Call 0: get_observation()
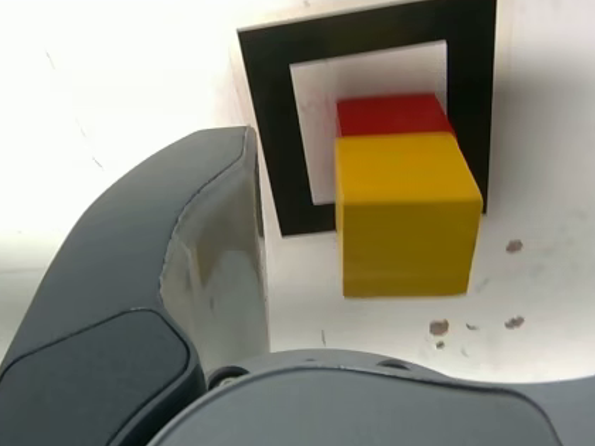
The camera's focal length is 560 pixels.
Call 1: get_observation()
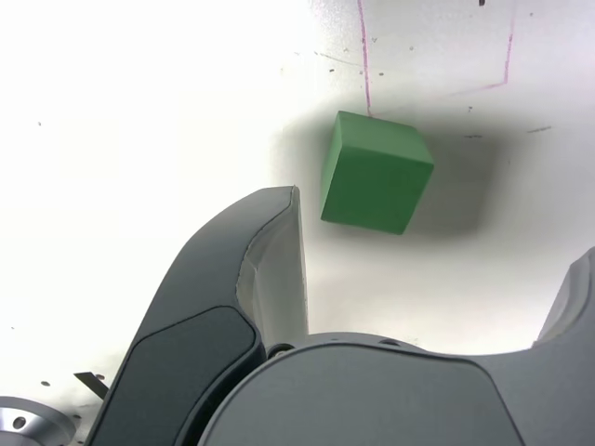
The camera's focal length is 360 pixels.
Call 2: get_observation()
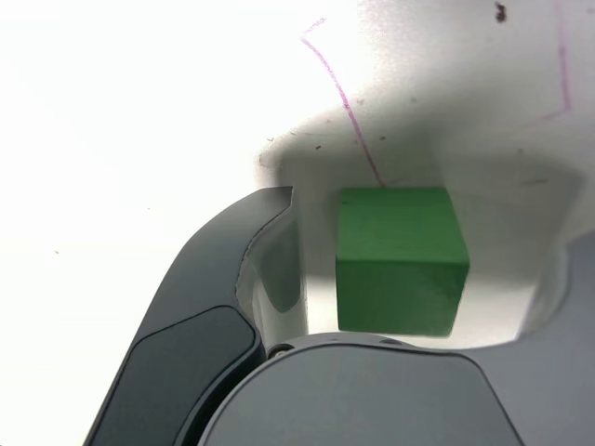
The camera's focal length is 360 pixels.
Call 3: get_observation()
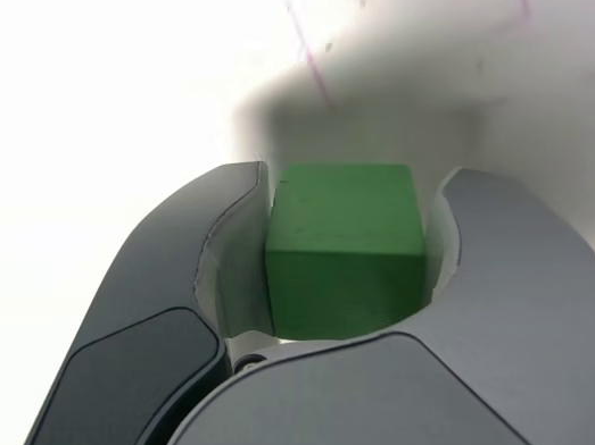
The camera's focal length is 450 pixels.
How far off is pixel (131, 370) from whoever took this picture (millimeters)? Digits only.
66

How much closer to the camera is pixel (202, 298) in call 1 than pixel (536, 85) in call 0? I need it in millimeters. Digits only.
150

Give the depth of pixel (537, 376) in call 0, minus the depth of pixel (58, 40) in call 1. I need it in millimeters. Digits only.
178

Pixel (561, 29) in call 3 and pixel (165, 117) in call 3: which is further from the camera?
pixel (165, 117) in call 3

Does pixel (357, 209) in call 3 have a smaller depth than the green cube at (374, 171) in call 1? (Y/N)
Y

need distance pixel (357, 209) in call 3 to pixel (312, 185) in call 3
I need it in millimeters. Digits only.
16

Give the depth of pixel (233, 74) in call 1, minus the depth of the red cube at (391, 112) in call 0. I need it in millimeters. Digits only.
-48

